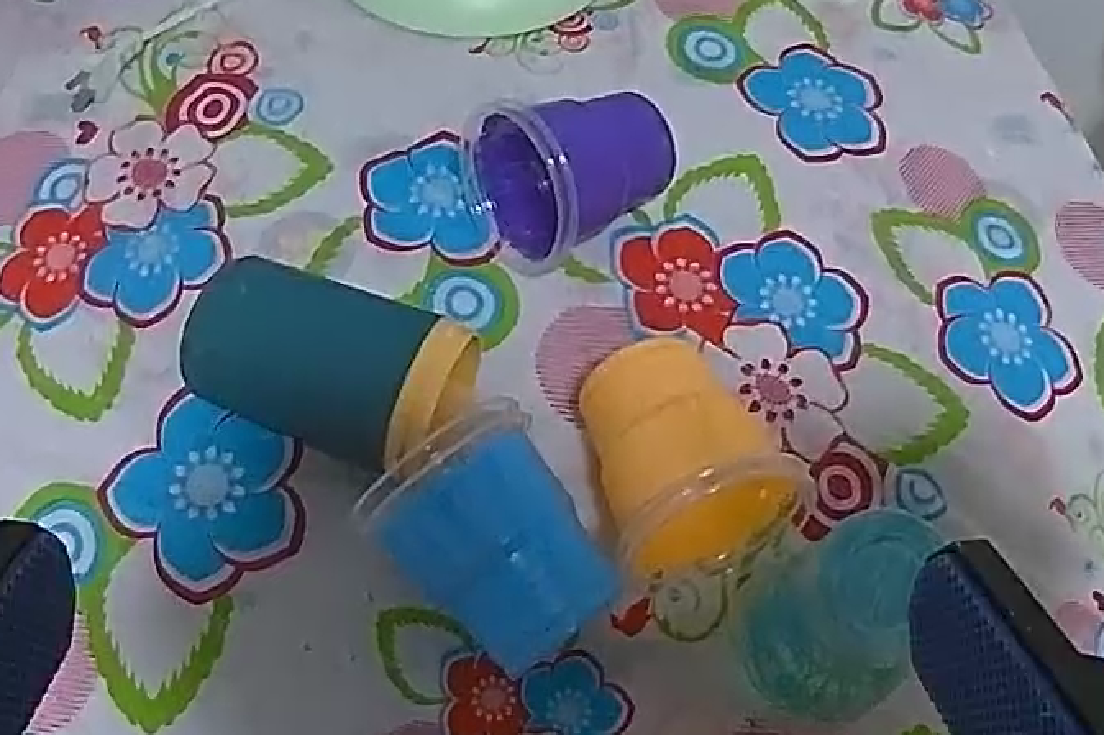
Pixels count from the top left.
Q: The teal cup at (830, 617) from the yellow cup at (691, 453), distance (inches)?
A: ~3.0 inches
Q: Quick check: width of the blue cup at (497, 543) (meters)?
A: ~0.061 meters
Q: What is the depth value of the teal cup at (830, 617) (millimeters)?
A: ~287 millimeters
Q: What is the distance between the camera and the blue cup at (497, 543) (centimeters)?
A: ~32.0 centimeters
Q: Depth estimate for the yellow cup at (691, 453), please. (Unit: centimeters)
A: ~33.5 centimeters
